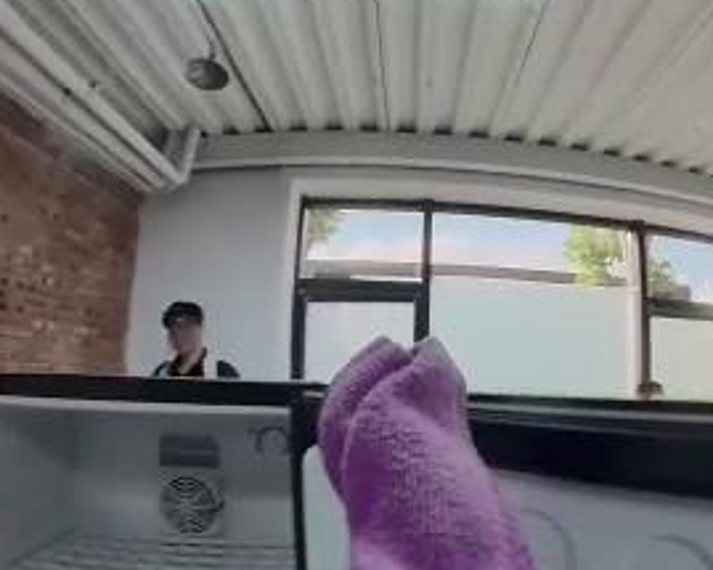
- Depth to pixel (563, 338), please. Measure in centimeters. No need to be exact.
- 256 centimeters
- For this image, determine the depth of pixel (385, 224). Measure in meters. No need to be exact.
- 2.88 meters
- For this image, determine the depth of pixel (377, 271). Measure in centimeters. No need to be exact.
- 282 centimeters
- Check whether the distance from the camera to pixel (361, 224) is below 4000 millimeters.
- Yes
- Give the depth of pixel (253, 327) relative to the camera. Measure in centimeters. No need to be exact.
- 259 centimeters
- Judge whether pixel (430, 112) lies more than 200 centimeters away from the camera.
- Yes
